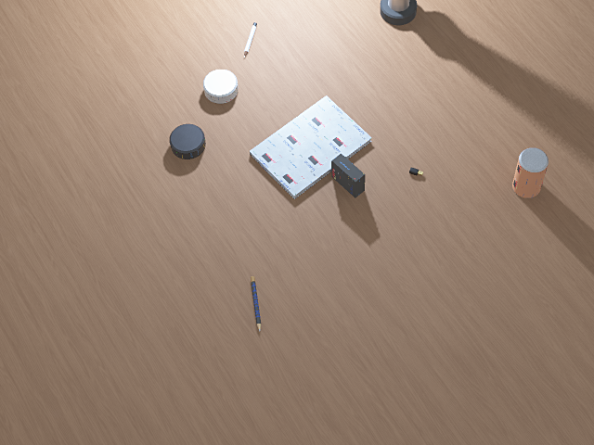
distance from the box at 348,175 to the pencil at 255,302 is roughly 0.4 m
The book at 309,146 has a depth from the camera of 2.7 m.
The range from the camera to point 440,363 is 2.5 m.
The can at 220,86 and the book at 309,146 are 0.3 m apart.
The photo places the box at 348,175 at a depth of 2.6 m.
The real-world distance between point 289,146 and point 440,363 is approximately 0.6 m.
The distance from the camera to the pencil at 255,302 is 2.5 m.
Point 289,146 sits 2.7 m from the camera.
